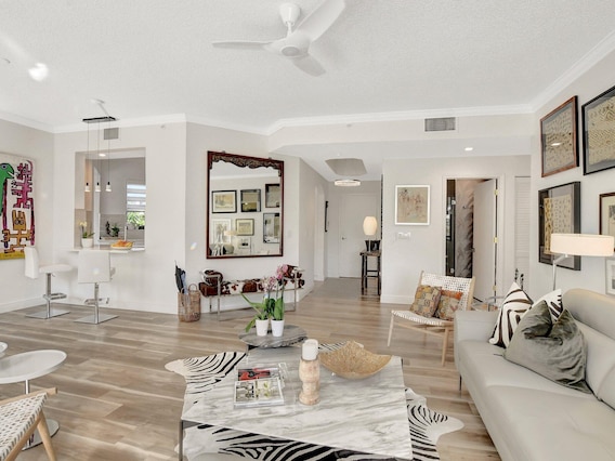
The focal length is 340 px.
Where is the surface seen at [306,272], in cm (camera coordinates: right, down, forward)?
(-1, 77, 633)

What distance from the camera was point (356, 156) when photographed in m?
5.48

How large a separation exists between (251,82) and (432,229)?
11.8 feet

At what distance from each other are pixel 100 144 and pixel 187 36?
3327 mm

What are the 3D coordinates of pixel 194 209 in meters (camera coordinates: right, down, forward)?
(-1.62, -0.30, 4.92)

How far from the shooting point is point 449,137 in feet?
14.4

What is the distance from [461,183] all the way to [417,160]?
1933 millimetres

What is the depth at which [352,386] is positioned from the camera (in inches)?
73.2

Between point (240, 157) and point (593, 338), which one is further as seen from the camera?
point (240, 157)

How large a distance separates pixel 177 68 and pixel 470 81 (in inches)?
117

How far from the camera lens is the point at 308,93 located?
12.8ft

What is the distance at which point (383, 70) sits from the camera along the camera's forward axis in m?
3.32

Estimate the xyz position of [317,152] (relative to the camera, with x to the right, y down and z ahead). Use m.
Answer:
(0.16, -1.19, 5.21)

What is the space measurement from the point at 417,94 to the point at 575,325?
2.88 meters

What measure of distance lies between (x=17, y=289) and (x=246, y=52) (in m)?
4.82

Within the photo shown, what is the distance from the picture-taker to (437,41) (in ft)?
9.17

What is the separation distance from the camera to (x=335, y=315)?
16.1 ft

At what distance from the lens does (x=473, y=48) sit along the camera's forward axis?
2886mm

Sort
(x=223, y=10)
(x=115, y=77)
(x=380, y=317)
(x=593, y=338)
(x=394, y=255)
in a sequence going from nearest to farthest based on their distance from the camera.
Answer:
1. (x=593, y=338)
2. (x=223, y=10)
3. (x=115, y=77)
4. (x=380, y=317)
5. (x=394, y=255)

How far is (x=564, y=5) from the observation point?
2329mm

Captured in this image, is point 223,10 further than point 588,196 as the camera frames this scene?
No

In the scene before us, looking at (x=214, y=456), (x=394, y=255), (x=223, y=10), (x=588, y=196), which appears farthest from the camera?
(x=394, y=255)

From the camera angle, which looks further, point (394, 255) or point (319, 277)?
point (319, 277)
